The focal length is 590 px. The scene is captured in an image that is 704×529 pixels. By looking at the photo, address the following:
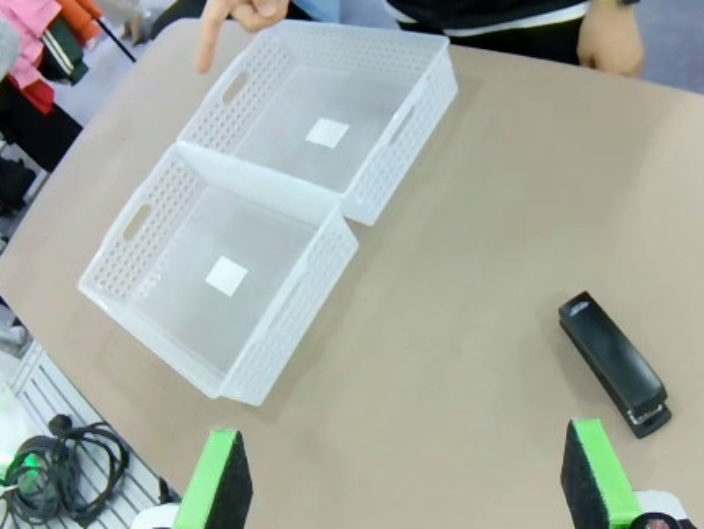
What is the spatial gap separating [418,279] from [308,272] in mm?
103

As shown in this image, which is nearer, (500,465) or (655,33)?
(500,465)

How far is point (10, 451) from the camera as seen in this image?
0.851 m

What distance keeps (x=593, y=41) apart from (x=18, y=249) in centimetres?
94.6

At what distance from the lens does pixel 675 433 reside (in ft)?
1.285

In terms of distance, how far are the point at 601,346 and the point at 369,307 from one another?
232mm

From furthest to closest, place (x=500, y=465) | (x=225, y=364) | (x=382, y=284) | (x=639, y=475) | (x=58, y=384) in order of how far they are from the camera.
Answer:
(x=58, y=384)
(x=225, y=364)
(x=382, y=284)
(x=500, y=465)
(x=639, y=475)

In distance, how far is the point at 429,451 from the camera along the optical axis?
0.475m

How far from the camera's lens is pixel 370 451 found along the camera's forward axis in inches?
19.60

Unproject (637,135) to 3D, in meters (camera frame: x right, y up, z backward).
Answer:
(0.274, 0.126, -0.520)

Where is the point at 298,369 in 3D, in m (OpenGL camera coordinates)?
(-0.052, -0.101, -0.569)

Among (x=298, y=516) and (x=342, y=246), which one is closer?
(x=298, y=516)

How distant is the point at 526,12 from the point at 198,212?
19.29 inches

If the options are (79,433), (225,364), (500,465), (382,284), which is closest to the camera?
(500,465)

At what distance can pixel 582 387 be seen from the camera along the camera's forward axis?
0.442m

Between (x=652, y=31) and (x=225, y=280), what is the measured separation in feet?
5.571

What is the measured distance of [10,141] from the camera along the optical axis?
1.858 meters

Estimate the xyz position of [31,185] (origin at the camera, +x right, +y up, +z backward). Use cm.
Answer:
(-182.4, 44.5, -303.4)

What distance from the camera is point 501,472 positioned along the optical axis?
1.445ft

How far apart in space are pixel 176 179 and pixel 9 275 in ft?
1.410

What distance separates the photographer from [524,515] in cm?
41.7

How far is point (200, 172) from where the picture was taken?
738 mm

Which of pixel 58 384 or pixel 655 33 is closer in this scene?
pixel 58 384
